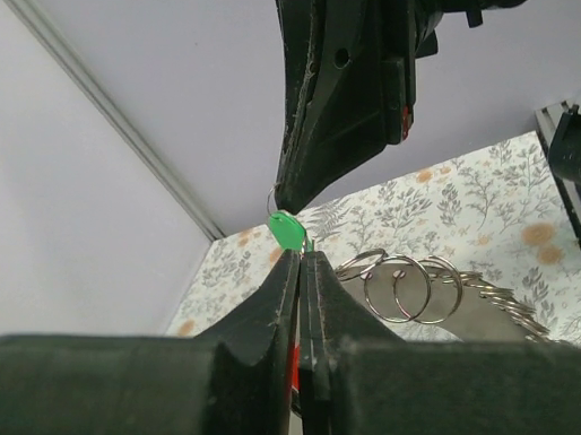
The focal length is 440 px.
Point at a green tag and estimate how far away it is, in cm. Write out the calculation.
Pixel: (285, 227)
Endpoints: (277, 241), (301, 226)
Size in pixels = √((301 − 277)² + (241 − 226)²) = 28 px
True size ≈ 1.4 cm
Distance from the camera = focal length × true size / size in pixels = 440 × 1.4 / 28 = 22.0 cm
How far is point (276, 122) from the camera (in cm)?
86.3
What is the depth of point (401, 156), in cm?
85.3
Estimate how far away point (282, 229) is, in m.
0.22
